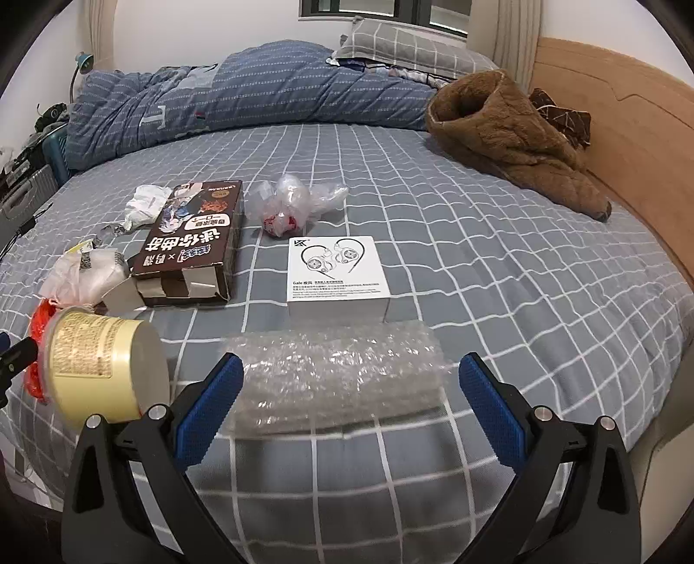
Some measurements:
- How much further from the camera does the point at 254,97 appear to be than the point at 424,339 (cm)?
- 45.1 centimeters
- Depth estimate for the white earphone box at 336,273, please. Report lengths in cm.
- 19.0 centimeters
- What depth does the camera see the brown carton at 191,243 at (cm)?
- 19.4 centimeters
